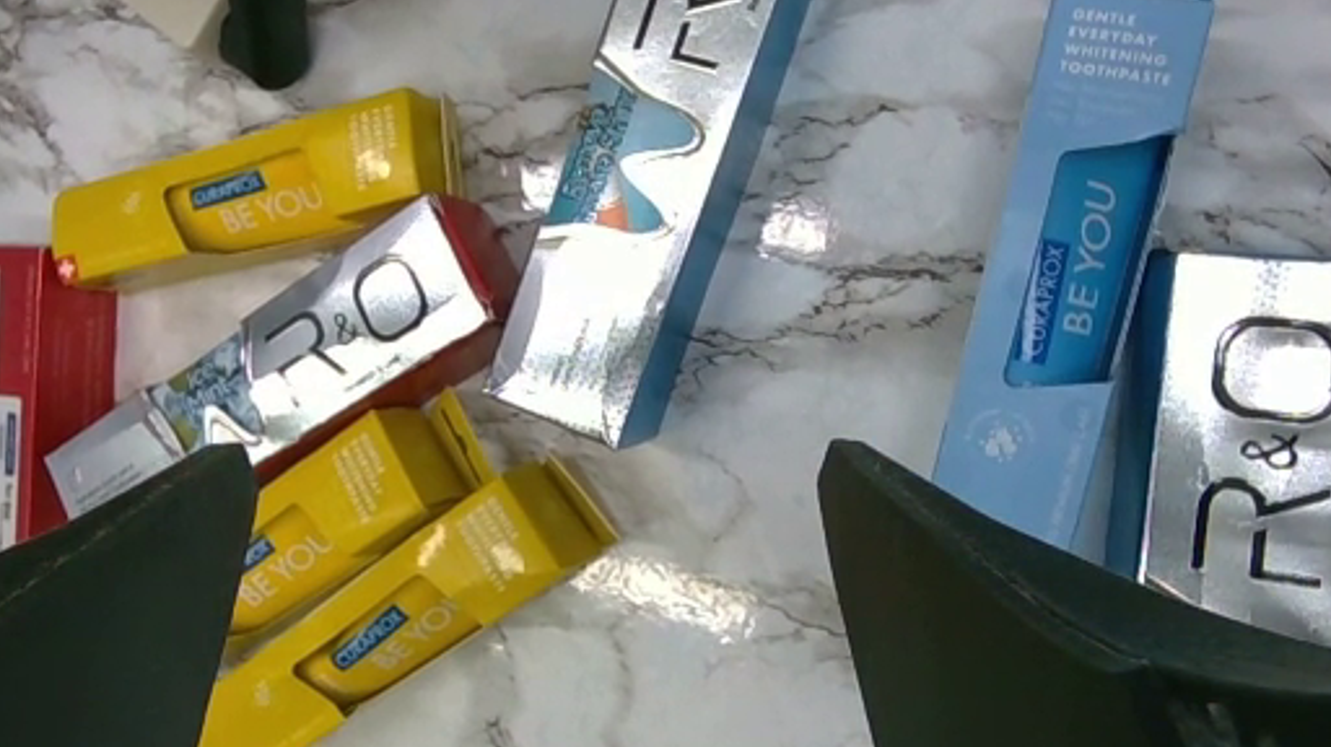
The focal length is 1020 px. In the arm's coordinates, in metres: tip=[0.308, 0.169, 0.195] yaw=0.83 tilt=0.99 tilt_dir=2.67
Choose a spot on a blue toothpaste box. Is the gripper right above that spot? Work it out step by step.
Blue toothpaste box: at (1127, 27)
Where the gripper would land: (776, 426)
Gap right in the image ~ 0.098 m
Gap up in the image ~ 0.099 m
Image right, in the arm's axes = (cos(yaw), sin(yaw)) = (cos(0.83), sin(0.83)) = (0.675, 0.738)
Image up, in the arm's axes = (-sin(yaw), cos(yaw)) = (-0.738, 0.675)
Move = gap right * image right + gap up * image up = 0.098 * (0.675, 0.738) + 0.099 * (-0.738, 0.675) = (-0.007, 0.139) m
Target = tip + move = (0.308, 0.169) + (-0.007, 0.139) = (0.301, 0.308) m
Distance to move = sqrt((-0.007)**2 + 0.139**2) = 0.139 m
Lined up (within 0.02 m)? 0.139 >= 0.02, so no
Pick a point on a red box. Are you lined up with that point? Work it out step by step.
Red box: at (32, 354)
Where the gripper would land: (776, 426)
Gap right in the image ~ -0.268 m
Gap up in the image ~ 0.028 m
Image right, in the arm's axes = (cos(yaw), sin(yaw)) = (cos(0.83), sin(0.83)) = (0.675, 0.738)
Image up, in the arm's axes = (-sin(yaw), cos(yaw)) = (-0.738, 0.675)
Move = gap right * image right + gap up * image up = -0.268 * (0.675, 0.738) + 0.028 * (-0.738, 0.675) = (-0.202, -0.179) m
Target = tip + move = (0.308, 0.169) + (-0.202, -0.179) = (0.106, -0.010) m
Distance to move = sqrt((-0.202)**2 + (-0.179)**2) = 0.270 m
Lined up (within 0.02 m)? 0.270 >= 0.02, so no
